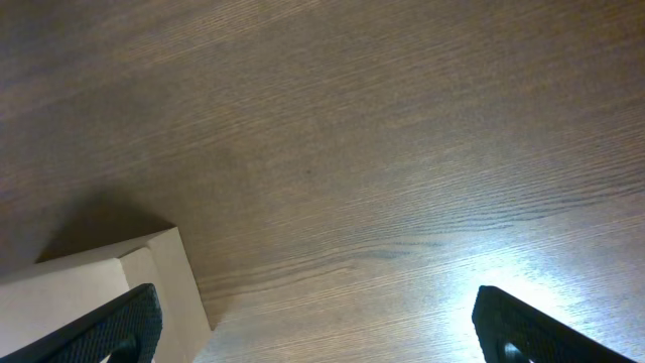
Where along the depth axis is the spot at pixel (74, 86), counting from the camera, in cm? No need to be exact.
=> approximately 36cm
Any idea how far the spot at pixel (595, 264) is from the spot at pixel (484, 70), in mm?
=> approximately 235mm
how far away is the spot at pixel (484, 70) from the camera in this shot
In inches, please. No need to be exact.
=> approximately 13in
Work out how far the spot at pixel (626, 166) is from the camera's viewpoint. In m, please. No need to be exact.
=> approximately 0.33m
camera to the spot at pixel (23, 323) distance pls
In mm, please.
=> approximately 287mm
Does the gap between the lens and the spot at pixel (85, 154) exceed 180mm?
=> yep
